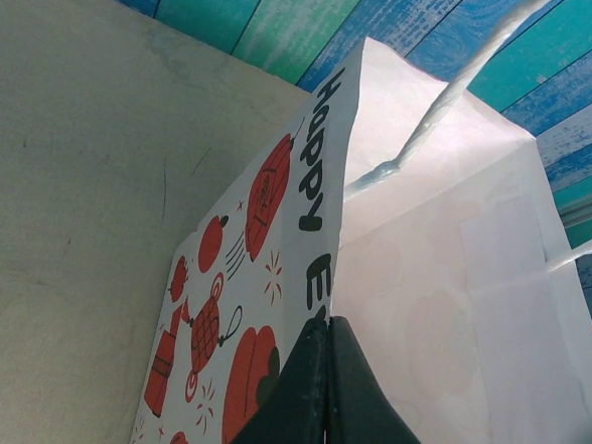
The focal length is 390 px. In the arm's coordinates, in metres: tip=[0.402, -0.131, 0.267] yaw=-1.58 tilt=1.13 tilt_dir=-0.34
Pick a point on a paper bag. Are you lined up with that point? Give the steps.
Paper bag: at (479, 343)
Going straight down, the gripper lands at: (123, 408)
Gap right in the picture ≈ 0.116 m
Gap up in the picture ≈ 0.019 m
Picture right, in the arm's axes = (cos(yaw), sin(yaw)) = (cos(-1.58), sin(-1.58)) = (-0.009, -1.000)
Picture up, in the arm's axes = (-sin(yaw), cos(yaw)) = (1.000, -0.009)
Move = gap right * picture right + gap up * picture up = 0.116 * (-0.009, -1.000) + 0.019 * (1.000, -0.009) = (0.018, -0.116) m
Goal = tip + move = (0.402, -0.131) + (0.018, -0.116) = (0.420, -0.247) m
Length of the move = sqrt(0.018^2 + (-0.116)^2) = 0.117 m
Lined up (within 0.02 m)? 0.117 >= 0.02, so no
